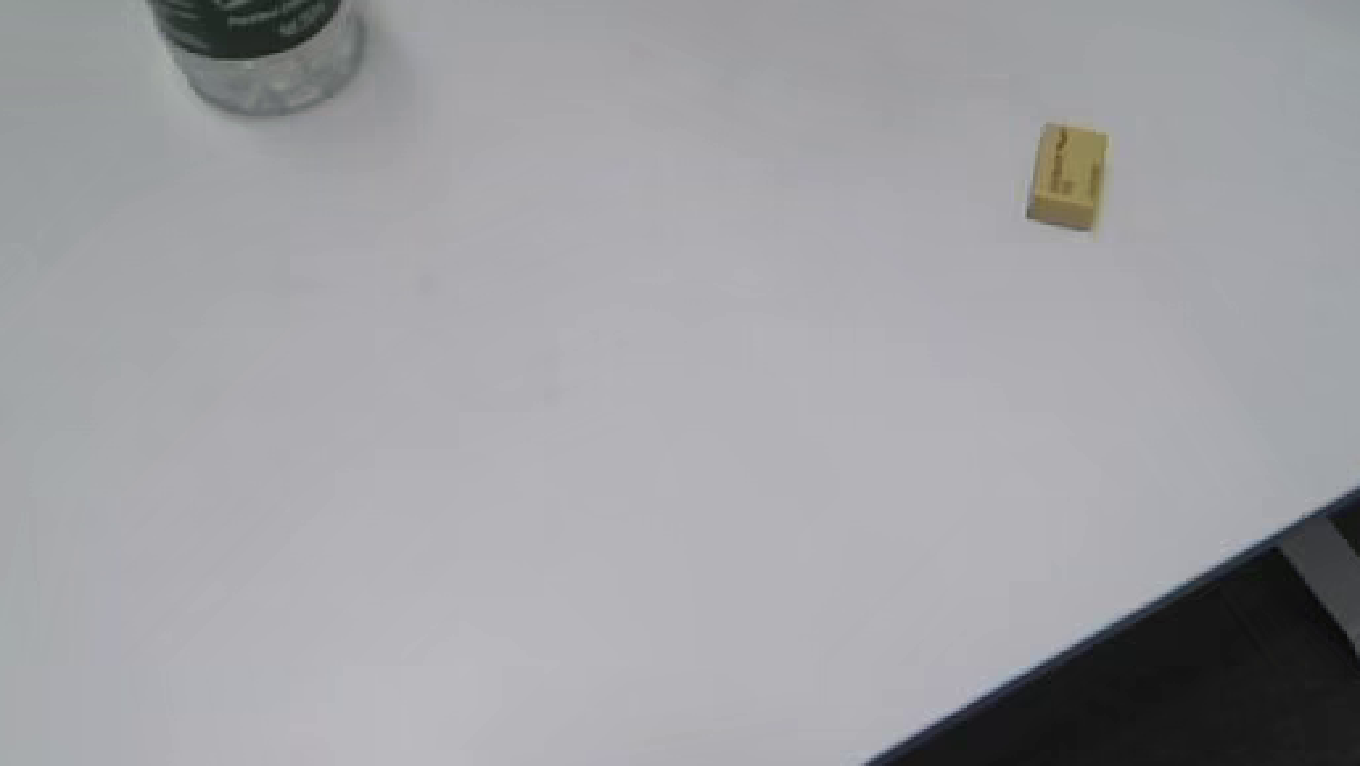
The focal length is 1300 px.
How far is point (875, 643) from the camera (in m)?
0.356
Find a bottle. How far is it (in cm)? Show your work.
Location: (265, 54)
Edge pixels: (175, 52), (360, 52)
Span in the image = 360 − 175 = 185 px
Actual span ≈ 5.5 cm
Distance from the camera = focal length × actual span ÷ span in the image = 1300 × 5.5 ÷ 185 = 38.6 cm
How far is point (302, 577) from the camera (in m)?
0.351
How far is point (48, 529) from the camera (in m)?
0.352
